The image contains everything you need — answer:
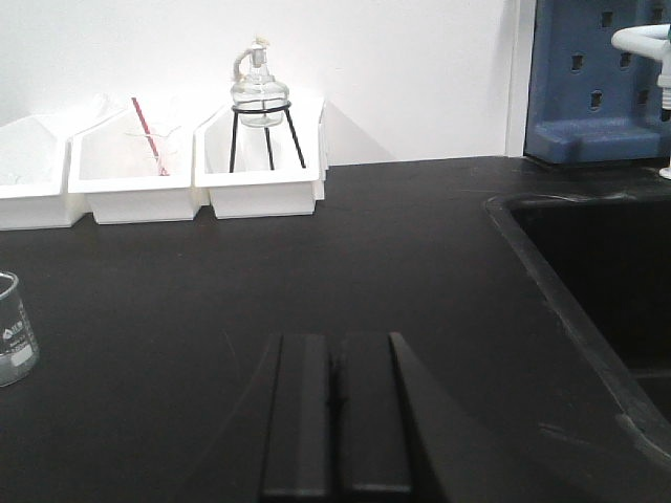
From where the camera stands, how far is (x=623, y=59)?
30.85 inches

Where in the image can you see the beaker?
(13, 330)

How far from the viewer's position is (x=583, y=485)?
29.5 centimetres

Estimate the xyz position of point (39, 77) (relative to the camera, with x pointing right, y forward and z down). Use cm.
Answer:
(-45.7, 80.9, -24.6)

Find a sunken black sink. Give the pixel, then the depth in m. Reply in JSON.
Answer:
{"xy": [598, 271], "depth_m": 0.719}

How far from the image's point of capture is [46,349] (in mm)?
445

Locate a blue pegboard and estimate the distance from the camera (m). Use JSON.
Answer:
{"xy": [598, 78], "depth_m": 0.795}

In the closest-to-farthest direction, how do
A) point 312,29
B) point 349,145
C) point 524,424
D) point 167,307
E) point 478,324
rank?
point 524,424
point 478,324
point 167,307
point 312,29
point 349,145

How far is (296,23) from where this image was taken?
0.777 meters

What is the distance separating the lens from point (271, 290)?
1.695 ft

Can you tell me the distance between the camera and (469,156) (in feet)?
2.878

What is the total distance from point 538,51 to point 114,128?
2.079ft

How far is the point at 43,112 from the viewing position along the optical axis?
83.0 centimetres

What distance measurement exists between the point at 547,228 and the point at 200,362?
0.487m

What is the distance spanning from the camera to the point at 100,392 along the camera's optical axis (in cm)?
39.5

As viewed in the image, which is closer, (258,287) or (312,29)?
(258,287)

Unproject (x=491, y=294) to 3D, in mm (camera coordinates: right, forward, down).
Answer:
(146, 486, 56)

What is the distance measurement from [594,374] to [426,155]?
55.2 cm

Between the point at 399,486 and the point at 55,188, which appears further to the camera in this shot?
the point at 55,188

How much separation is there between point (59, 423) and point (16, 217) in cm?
40.9
